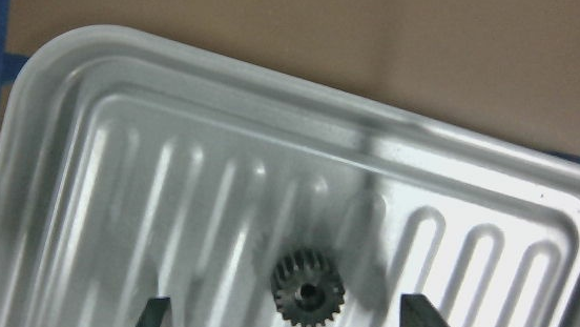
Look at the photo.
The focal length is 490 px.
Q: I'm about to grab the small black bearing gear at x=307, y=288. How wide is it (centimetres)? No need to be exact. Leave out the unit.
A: 2
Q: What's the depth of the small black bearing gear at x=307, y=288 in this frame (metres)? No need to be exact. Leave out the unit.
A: 0.15
